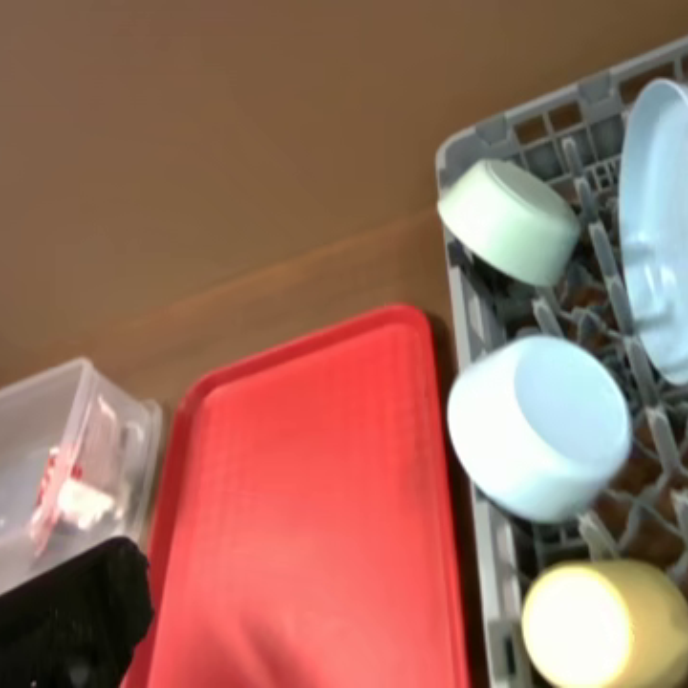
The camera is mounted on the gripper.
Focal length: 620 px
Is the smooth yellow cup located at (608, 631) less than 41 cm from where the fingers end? Yep
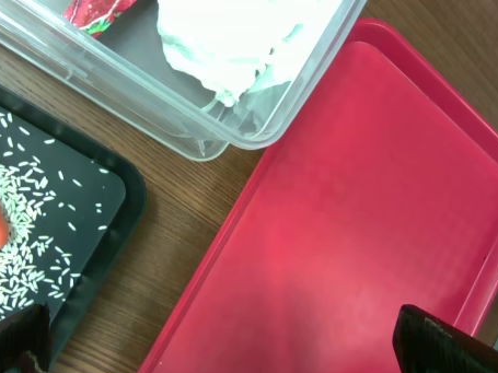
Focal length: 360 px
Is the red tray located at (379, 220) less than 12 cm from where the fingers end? Nope
